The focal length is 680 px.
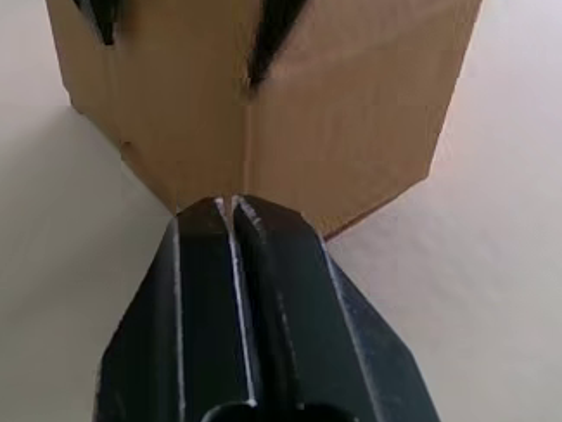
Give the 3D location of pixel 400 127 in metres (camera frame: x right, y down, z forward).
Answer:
(0.028, -0.020, 0.169)

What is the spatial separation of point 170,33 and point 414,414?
103 mm

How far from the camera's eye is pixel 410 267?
18.6 cm

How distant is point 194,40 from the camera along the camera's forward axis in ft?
0.447

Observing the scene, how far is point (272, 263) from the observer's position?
7.3cm

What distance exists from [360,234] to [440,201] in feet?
0.084

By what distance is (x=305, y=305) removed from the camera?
6.8cm

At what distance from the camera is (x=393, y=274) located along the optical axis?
184 millimetres

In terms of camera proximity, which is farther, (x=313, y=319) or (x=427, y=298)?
(x=427, y=298)

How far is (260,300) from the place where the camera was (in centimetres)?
7.0

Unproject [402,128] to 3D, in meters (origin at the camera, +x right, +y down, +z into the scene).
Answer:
(0.029, -0.020, 0.170)

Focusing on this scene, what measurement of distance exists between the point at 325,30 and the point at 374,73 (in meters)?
0.021

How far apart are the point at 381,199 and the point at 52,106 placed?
0.106 meters

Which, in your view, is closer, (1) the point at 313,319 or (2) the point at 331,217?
(1) the point at 313,319

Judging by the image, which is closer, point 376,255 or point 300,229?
point 300,229

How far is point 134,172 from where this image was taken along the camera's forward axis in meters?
0.196

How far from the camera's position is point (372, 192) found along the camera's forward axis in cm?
18.1

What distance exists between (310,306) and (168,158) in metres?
0.110

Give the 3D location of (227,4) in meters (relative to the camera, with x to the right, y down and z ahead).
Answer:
(-0.010, -0.038, 0.124)

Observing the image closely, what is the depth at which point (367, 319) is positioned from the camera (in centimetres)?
7.0

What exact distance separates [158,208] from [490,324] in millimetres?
91
